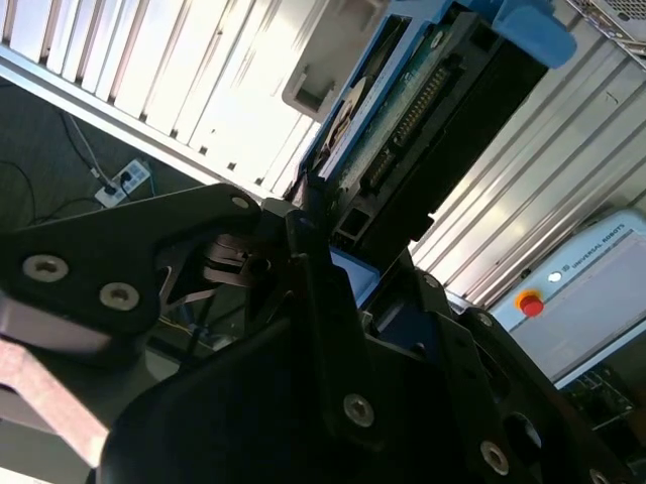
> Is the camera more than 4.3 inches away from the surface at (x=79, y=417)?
no
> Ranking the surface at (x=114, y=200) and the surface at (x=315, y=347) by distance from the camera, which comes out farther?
the surface at (x=114, y=200)
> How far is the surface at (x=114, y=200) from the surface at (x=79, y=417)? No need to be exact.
63 inches
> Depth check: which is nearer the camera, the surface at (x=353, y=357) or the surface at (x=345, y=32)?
the surface at (x=353, y=357)
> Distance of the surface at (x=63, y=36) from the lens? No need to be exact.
17 inches
